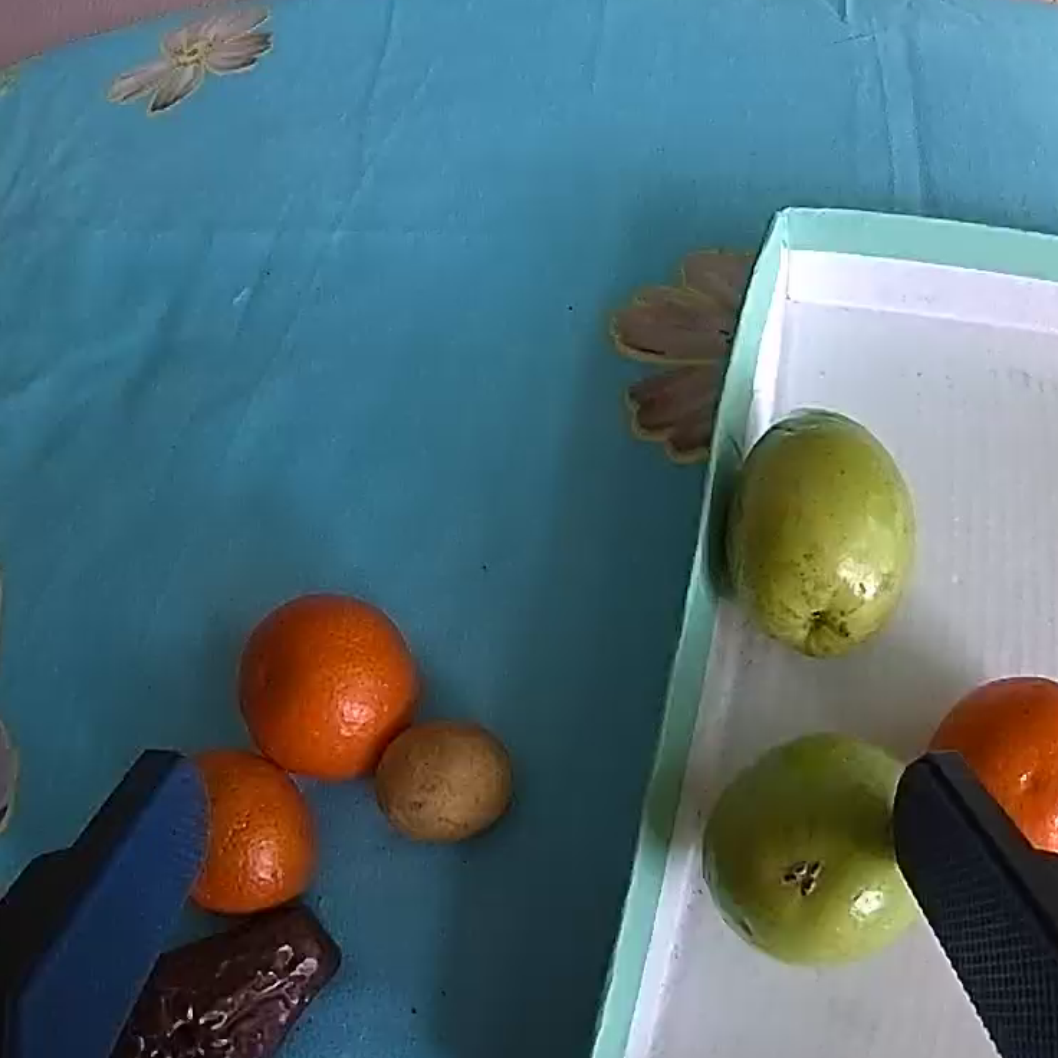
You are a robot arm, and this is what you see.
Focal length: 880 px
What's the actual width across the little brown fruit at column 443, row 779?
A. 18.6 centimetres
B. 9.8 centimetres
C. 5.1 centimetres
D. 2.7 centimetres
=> D.
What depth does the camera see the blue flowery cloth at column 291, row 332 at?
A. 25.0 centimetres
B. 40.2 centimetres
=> A.
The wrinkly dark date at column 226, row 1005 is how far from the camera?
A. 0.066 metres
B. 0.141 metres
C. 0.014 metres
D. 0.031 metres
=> B.
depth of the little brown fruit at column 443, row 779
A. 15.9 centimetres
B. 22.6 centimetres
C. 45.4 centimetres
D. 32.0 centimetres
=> A.
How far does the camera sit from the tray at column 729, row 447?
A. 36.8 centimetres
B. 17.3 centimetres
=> B.
